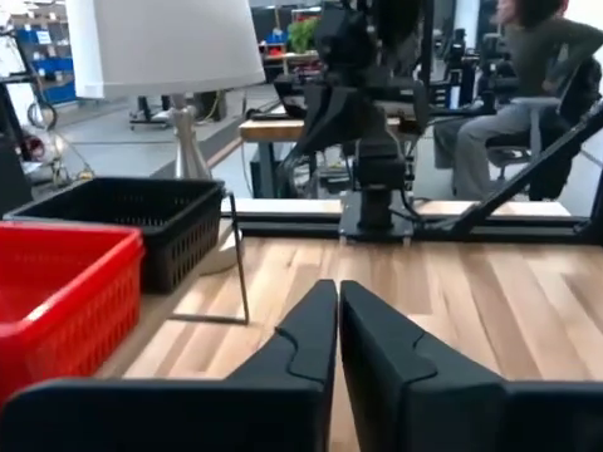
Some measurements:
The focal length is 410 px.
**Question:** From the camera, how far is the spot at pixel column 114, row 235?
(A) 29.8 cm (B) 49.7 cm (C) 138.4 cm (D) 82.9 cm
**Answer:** A

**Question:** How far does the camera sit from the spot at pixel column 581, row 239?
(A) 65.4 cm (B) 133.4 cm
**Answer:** A

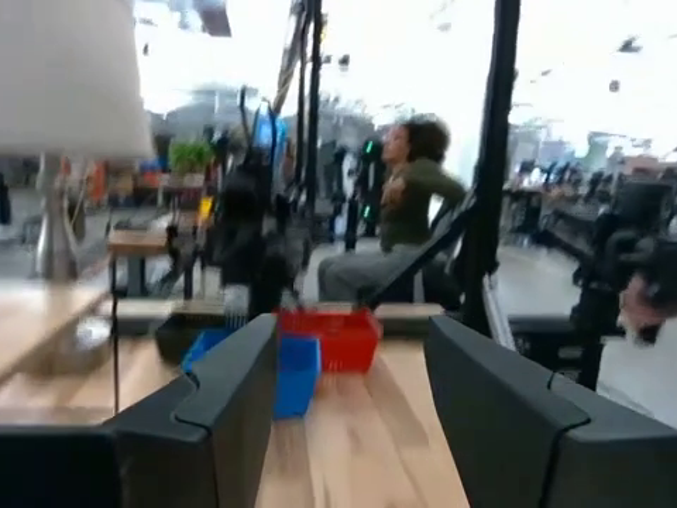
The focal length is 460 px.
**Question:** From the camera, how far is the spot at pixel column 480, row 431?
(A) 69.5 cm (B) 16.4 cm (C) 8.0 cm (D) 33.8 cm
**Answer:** C

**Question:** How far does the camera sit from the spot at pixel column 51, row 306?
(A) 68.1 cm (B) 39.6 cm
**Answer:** B

